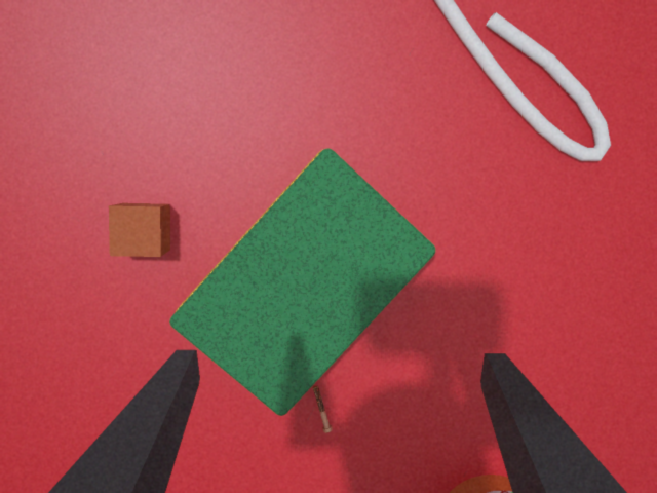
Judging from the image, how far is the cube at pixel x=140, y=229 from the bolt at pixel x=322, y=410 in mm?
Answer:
121
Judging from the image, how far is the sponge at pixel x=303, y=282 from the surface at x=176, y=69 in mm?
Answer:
111
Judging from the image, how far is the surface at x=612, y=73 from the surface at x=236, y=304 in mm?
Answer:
205
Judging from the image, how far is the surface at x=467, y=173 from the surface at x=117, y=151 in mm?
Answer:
162
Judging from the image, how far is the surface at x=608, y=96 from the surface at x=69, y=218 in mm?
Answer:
258
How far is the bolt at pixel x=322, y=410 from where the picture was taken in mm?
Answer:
278
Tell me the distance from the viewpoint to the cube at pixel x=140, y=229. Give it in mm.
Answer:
242
